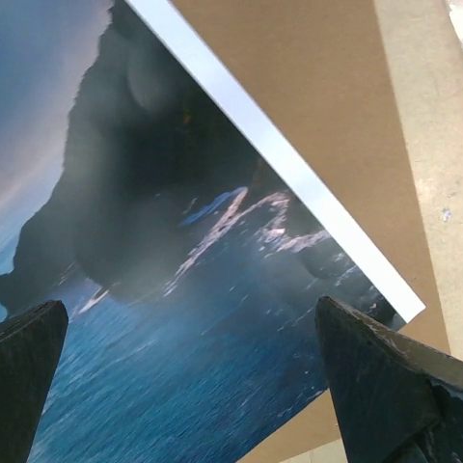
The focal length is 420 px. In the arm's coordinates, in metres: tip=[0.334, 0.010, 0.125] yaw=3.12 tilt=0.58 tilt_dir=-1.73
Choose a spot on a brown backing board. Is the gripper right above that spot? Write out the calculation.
Brown backing board: at (301, 53)
Spot straight below the gripper: (183, 231)
Offset right in the picture ~ 0.066 m
Offset up in the picture ~ 0.101 m
Picture right, in the arm's axes = (cos(yaw), sin(yaw)) = (cos(3.12), sin(3.12)) = (-1.000, 0.022)
Picture up, in the arm's axes = (-sin(yaw), cos(yaw)) = (-0.022, -1.000)
Move = offset right * picture right + offset up * picture up = 0.066 * (-1.000, 0.022) + 0.101 * (-0.022, -1.000) = (-0.068, -0.100) m
New position = tip + move = (0.334, 0.010) + (-0.068, -0.100) = (0.266, -0.090) m
Distance to move = sqrt((-0.068)**2 + (-0.100)**2) = 0.121 m
Lined up (within 0.02 m)? 0.121 >= 0.02, so no
